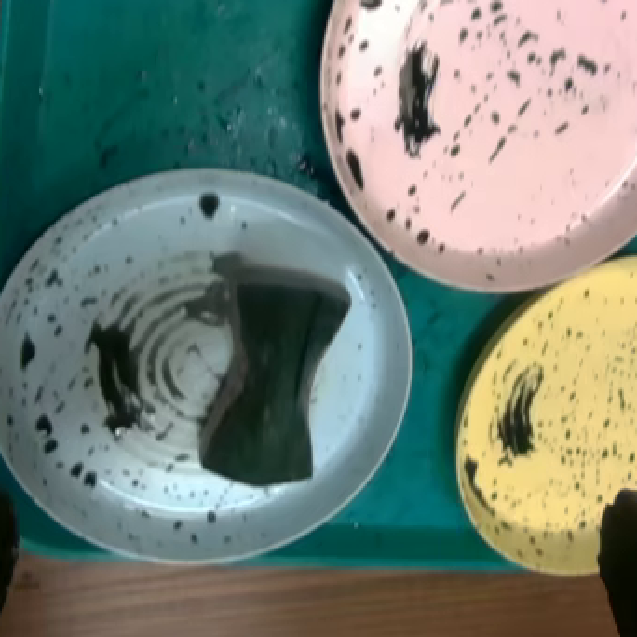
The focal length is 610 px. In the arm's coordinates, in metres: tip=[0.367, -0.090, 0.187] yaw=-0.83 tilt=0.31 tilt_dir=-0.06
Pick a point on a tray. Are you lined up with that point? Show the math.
Tray: at (155, 79)
Spot straight below the gripper: (213, 281)
Gap right in the image ~ -0.021 m
Gap up in the image ~ 0.085 m
Image right, in the arm's axes = (cos(yaw), sin(yaw)) = (cos(-0.83), sin(-0.83)) = (0.675, -0.738)
Image up, in the arm's axes = (-sin(yaw), cos(yaw)) = (0.738, 0.675)
Move = gap right * image right + gap up * image up = -0.021 * (0.675, -0.738) + 0.085 * (0.738, 0.675) = (0.049, 0.073) m
Target = tip + move = (0.367, -0.090) + (0.049, 0.073) = (0.416, -0.017) m
Length of the move = sqrt(0.049**2 + 0.073**2) = 0.088 m
Lined up (within 0.02 m)? 0.088 >= 0.02, so no
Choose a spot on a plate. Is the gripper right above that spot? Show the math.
Plate: at (615, 388)
Spot straight below the gripper: (213, 281)
Gap right in the image ~ 0.220 m
Gap up in the image ~ -0.069 m
Image right, in the arm's axes = (cos(yaw), sin(yaw)) = (cos(-0.83), sin(-0.83)) = (0.675, -0.738)
Image up, in the arm's axes = (-sin(yaw), cos(yaw)) = (0.738, 0.675)
Move = gap right * image right + gap up * image up = 0.220 * (0.675, -0.738) + (-0.069) * (0.738, 0.675) = (0.098, -0.209) m
Target = tip + move = (0.367, -0.090) + (0.098, -0.209) = (0.465, -0.299) m
Length of the move = sqrt(0.098**2 + (-0.209)**2) = 0.231 m
Lined up (within 0.02 m)? 0.231 >= 0.02, so no
